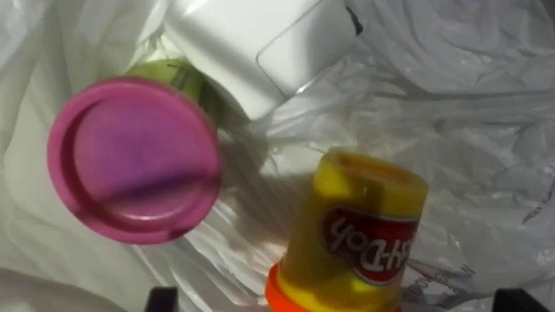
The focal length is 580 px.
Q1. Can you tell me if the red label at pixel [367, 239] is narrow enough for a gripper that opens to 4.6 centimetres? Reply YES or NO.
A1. YES.

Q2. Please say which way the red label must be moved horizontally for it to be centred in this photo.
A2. Left.

